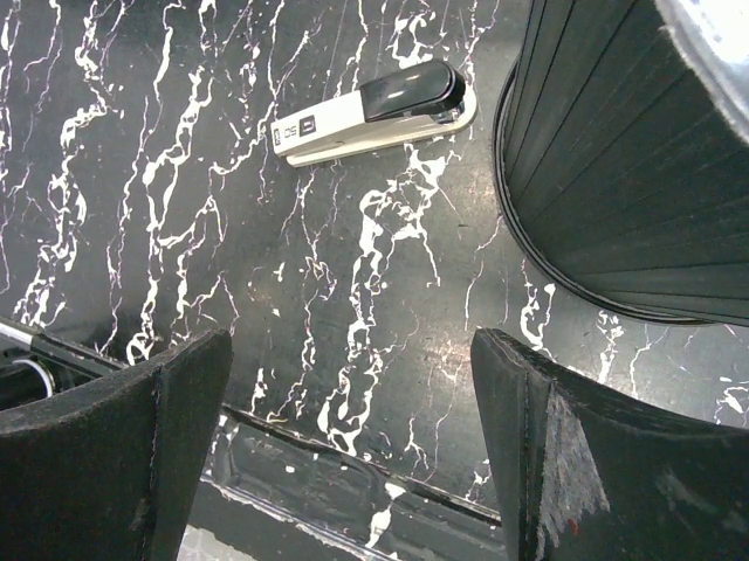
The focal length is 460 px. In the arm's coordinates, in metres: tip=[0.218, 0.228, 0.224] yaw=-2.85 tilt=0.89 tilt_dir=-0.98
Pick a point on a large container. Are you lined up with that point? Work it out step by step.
Large container: at (623, 160)
Where the gripper would land if lowered vertically: (451, 296)
Error right in the image: about 0.075 m
Error up in the image: about 0.047 m
Image right, in the arm's axes = (cos(yaw), sin(yaw)) = (cos(-2.85), sin(-2.85)) = (-0.958, -0.287)
Image up, in the arm's axes = (-sin(yaw), cos(yaw)) = (0.287, -0.958)
Move = error right * image right + error up * image up = 0.075 * (-0.958, -0.287) + 0.047 * (0.287, -0.958) = (-0.058, -0.067) m
Target = tip + move = (0.218, 0.228) + (-0.058, -0.067) = (0.160, 0.161) m
Length of the move = sqrt((-0.058)^2 + (-0.067)^2) = 0.089 m
Lined up (within 0.02 m)? 0.089 >= 0.02, so no
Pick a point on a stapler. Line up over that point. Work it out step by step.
Stapler: at (419, 102)
Where the gripper would land if lowered vertically: (451, 296)
Error right in the image: about -0.011 m
Error up in the image: about 0.126 m
Image right, in the arm's axes = (cos(yaw), sin(yaw)) = (cos(-2.85), sin(-2.85)) = (-0.958, -0.287)
Image up, in the arm's axes = (-sin(yaw), cos(yaw)) = (0.287, -0.958)
Move = error right * image right + error up * image up = -0.011 * (-0.958, -0.287) + 0.126 * (0.287, -0.958) = (0.047, -0.118) m
Target = tip + move = (0.218, 0.228) + (0.047, -0.118) = (0.265, 0.110) m
Length of the move = sqrt(0.047^2 + (-0.118)^2) = 0.127 m
Lined up before moving (within 0.02 m)? 0.127 >= 0.02, so no
